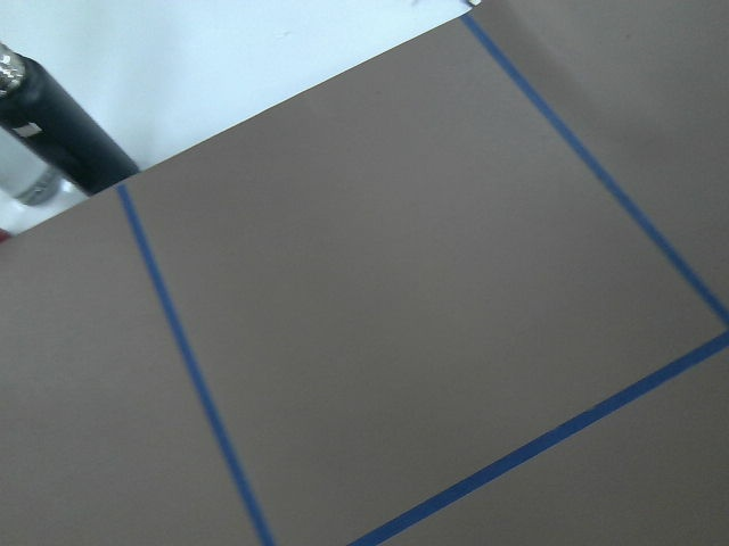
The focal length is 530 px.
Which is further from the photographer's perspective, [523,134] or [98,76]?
[98,76]

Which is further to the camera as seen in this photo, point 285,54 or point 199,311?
point 285,54

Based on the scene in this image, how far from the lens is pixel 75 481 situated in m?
0.41

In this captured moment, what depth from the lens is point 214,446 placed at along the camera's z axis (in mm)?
409

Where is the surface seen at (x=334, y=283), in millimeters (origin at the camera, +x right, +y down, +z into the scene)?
(-26, 7, 452)

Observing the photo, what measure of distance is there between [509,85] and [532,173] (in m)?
0.10

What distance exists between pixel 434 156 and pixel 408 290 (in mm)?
135

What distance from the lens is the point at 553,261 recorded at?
442 millimetres

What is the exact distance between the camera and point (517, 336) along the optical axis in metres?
0.42

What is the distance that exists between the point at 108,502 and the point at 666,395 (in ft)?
1.40

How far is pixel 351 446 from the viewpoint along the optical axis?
40.0 cm

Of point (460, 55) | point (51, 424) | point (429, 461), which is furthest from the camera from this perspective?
point (460, 55)

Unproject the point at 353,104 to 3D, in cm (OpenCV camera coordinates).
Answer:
(-1.1, -16.9, 52.1)

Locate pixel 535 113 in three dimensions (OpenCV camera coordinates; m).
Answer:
(0.161, -0.154, 0.499)

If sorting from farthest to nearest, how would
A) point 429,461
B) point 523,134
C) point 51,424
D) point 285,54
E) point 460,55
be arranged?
point 285,54 > point 460,55 > point 523,134 > point 51,424 > point 429,461

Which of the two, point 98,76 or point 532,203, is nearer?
point 532,203

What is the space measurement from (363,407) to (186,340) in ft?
0.53

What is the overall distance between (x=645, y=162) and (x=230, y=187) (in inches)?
14.80

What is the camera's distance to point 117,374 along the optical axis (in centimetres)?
43.8

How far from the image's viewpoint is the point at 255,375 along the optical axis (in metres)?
0.43

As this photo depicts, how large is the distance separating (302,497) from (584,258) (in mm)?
294

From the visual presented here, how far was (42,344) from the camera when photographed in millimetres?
454

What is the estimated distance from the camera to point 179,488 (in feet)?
1.31
